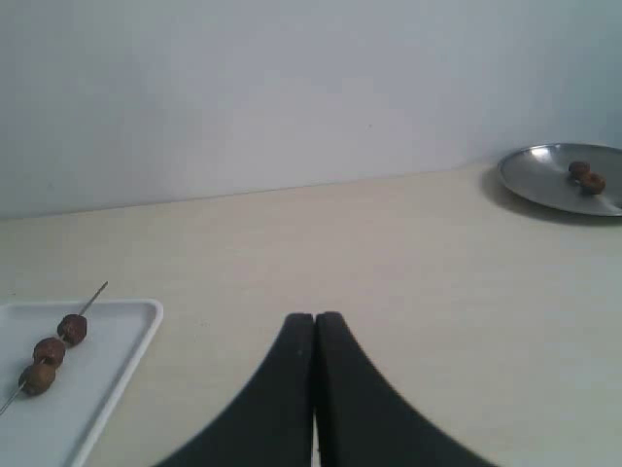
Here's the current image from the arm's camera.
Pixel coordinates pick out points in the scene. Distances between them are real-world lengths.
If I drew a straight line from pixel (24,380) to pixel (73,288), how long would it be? About 15.8 cm.
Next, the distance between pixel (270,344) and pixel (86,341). About 17.1 cm.
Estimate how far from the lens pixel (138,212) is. About 67.8 cm.
